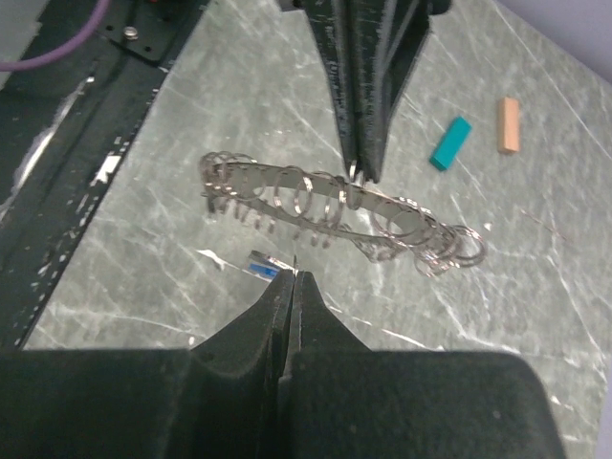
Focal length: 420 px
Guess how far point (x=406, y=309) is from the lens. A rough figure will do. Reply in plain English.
The depth at point (x=406, y=309) is 50 centimetres.

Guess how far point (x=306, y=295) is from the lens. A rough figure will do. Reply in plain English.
The depth at point (x=306, y=295) is 11 centimetres.

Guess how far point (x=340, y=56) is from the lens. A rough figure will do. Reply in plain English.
The depth at point (x=340, y=56) is 14 centimetres.

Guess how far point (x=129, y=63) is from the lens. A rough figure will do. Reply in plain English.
The depth at point (x=129, y=63) is 42 centimetres.

